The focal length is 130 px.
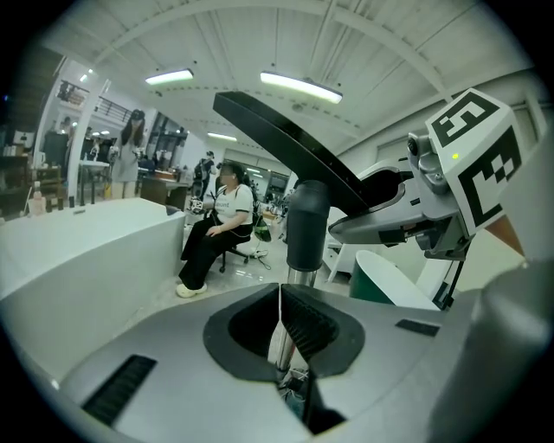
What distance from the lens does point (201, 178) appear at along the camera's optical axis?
256.1 cm

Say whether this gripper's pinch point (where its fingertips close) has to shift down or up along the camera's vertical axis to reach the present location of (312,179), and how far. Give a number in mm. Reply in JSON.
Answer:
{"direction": "up", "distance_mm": 94}

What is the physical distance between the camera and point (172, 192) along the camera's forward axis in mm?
1955

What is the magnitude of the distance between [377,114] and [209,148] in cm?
553.6

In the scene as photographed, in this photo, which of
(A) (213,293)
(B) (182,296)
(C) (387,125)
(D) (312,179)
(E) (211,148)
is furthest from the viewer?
(E) (211,148)

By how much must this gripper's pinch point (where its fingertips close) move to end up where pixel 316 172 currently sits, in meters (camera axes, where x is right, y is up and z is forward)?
(0.029, 0.099, 0.013)

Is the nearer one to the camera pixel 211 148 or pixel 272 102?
pixel 272 102

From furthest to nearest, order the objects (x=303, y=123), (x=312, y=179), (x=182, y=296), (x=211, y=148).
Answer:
(x=211, y=148)
(x=303, y=123)
(x=182, y=296)
(x=312, y=179)

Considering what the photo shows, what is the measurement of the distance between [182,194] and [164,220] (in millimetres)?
1688

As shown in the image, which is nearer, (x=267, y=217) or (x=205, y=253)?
(x=205, y=253)

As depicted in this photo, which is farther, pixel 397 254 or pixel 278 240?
pixel 278 240

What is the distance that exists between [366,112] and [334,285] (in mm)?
3007

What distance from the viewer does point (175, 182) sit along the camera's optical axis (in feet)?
6.035

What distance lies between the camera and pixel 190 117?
3312 millimetres

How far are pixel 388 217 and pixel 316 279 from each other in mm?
1937

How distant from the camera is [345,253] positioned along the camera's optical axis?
5.595 ft

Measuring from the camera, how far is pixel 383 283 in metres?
1.033

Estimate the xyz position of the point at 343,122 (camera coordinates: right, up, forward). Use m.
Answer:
(1.365, 2.064, 2.253)

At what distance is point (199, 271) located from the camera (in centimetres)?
94.6

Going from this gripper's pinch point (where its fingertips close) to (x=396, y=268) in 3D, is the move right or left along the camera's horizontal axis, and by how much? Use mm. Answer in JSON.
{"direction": "right", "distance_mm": 1262}

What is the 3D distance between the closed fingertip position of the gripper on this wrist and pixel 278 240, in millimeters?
2909

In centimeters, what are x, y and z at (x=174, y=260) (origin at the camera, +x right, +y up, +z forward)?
(-98.8, -39.7, 101.1)

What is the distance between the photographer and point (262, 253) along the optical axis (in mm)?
2071

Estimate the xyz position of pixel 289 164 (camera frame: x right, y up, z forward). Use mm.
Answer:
(11, 55, 127)

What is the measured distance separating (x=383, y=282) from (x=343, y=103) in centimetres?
280.5

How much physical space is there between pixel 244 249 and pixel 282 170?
3.799 metres

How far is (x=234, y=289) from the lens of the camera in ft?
3.747
